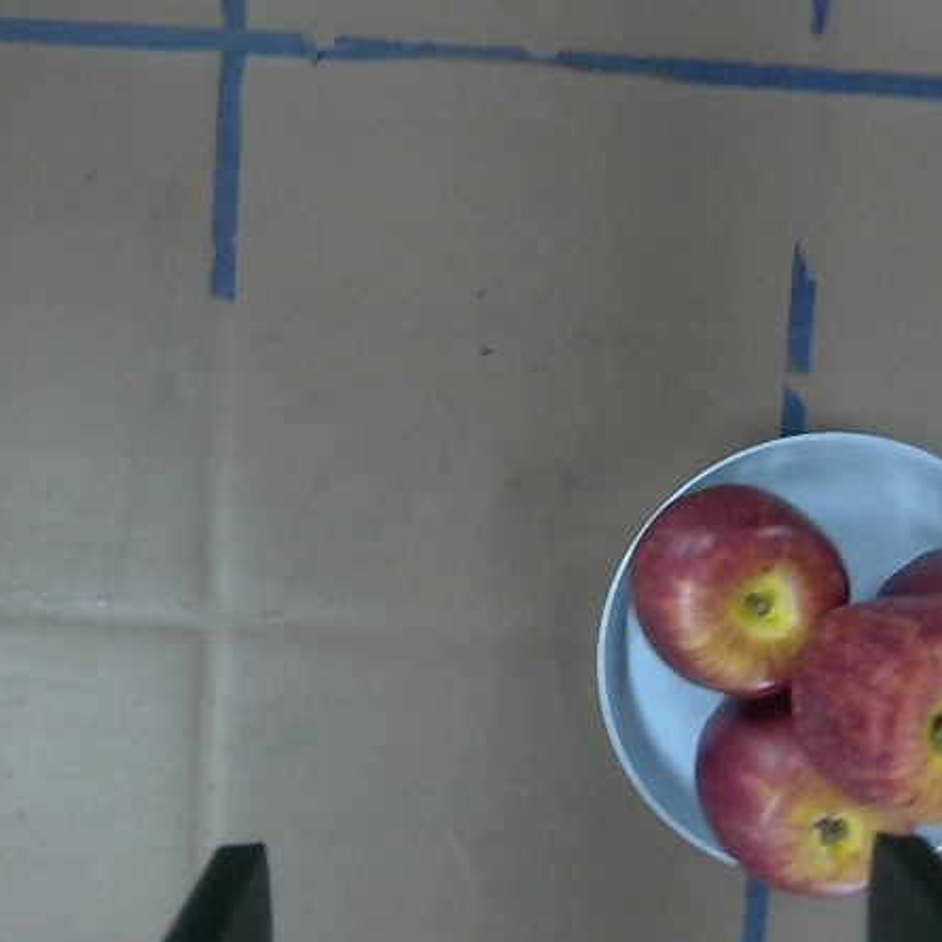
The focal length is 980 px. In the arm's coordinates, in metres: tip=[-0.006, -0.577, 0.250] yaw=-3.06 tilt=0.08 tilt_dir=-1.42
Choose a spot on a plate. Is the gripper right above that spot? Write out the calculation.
Plate: pixel (883, 498)
Going straight down, the gripper lands at: (527, 639)
Gap right in the image ≈ 0.146 m
Gap up in the image ≈ 0.057 m
Image right, in the arm's axes = (cos(yaw), sin(yaw)) = (cos(-3.06), sin(-3.06)) = (-0.997, -0.082)
Image up, in the arm's axes = (-sin(yaw), cos(yaw)) = (0.082, -0.997)
Move = gap right × image right + gap up × image up = 0.146 × (-0.997, -0.082) + 0.057 × (0.082, -0.997) = (-0.141, -0.069) m
New position = tip + move = (-0.006, -0.577) + (-0.141, -0.069) = (-0.147, -0.646) m
Distance to move = √((-0.141)² + (-0.069)²) = 0.157 m
Lined up (within 0.02 m)? 0.157 ≥ 0.02, so no
